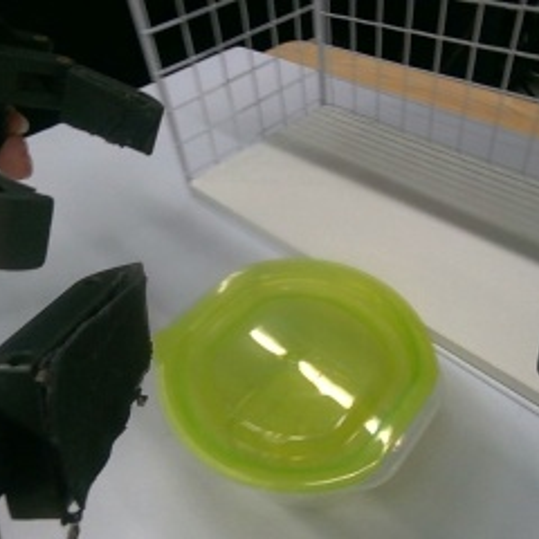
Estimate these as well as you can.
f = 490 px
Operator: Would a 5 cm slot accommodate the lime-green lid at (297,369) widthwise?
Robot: No
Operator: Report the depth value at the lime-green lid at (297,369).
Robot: Approx. 7.8 in
